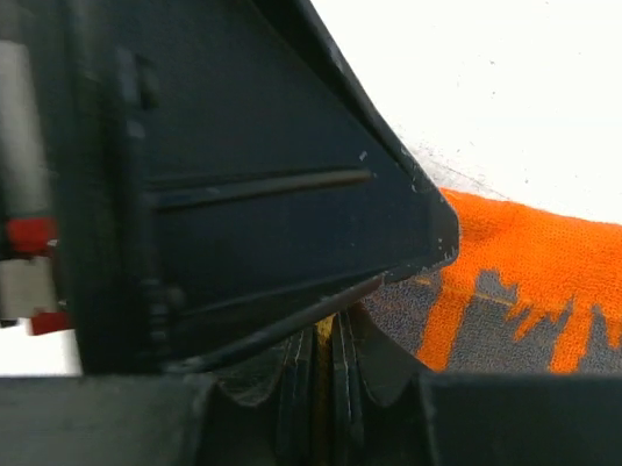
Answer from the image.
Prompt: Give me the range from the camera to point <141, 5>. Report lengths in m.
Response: roughly 0.064 metres

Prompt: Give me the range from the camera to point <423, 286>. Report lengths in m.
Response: roughly 0.176 metres

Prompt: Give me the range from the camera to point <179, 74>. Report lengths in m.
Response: roughly 0.069 metres

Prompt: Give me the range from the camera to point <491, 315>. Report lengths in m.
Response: roughly 0.172 metres

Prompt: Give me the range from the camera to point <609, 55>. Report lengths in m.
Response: roughly 0.204 metres

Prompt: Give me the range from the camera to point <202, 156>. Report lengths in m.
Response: roughly 0.073 metres

